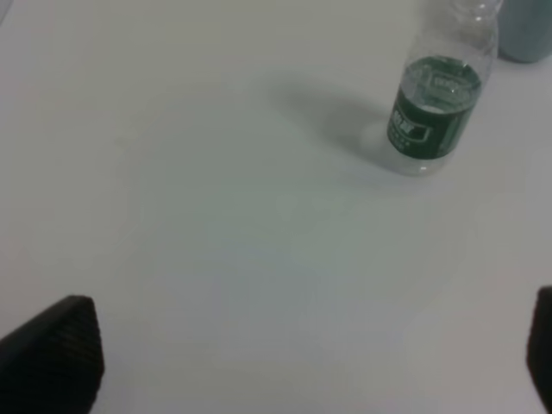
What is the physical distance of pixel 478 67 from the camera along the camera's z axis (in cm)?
33.2

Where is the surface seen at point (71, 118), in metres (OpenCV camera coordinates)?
(-0.178, -0.078, 0.447)

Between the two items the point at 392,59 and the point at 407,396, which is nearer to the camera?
the point at 407,396

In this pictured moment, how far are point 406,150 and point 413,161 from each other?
0.52 inches

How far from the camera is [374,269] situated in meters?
0.370

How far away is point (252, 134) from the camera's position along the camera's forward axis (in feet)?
1.459

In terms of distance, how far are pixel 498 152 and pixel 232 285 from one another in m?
0.254

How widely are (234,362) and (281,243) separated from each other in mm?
94

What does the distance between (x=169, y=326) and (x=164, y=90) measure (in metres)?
0.230

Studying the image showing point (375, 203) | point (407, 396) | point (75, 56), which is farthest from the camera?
point (75, 56)

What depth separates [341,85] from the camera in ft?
1.588

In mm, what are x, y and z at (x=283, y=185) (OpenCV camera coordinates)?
(2, -19, 412)

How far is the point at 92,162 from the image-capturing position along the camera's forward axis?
1.375ft

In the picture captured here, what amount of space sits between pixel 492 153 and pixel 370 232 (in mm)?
138

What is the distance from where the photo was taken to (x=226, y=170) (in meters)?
0.420

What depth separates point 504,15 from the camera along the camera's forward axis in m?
0.484

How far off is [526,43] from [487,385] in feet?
1.057

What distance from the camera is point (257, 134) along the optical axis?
0.445m

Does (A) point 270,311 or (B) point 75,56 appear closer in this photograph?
(A) point 270,311

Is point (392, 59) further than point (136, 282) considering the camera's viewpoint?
Yes

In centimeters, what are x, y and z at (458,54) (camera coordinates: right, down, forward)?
(11.0, -9.7, 32.8)

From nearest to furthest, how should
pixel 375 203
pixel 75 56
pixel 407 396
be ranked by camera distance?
1. pixel 407 396
2. pixel 375 203
3. pixel 75 56

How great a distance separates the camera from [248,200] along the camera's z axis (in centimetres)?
40.3
